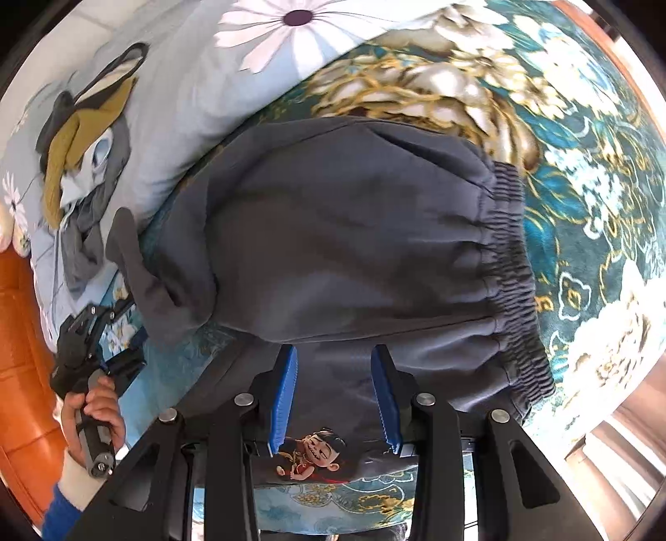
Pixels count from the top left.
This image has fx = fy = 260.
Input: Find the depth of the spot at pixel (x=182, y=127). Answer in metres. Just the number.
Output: 0.211
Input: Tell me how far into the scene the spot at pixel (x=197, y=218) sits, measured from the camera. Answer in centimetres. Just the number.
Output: 19.8
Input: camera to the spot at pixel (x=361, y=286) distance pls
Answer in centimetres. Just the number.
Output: 18.9
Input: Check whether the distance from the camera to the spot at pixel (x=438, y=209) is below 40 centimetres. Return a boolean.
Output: true
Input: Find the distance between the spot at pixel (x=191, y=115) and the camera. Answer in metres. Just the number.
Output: 0.206
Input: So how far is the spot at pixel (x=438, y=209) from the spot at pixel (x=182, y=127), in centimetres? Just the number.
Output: 27.9
